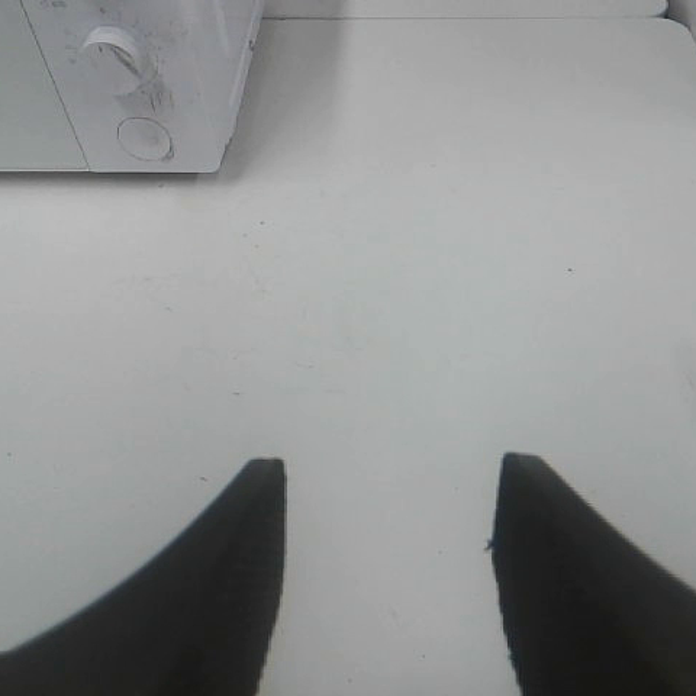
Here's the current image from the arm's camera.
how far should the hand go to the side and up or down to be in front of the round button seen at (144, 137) Move 0.16 metres left and 0.01 metres up to align with the round button seen at (144, 137).
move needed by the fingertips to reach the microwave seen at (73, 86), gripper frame I'd say 0.19 metres left, 0.05 metres up and 0.39 metres forward.
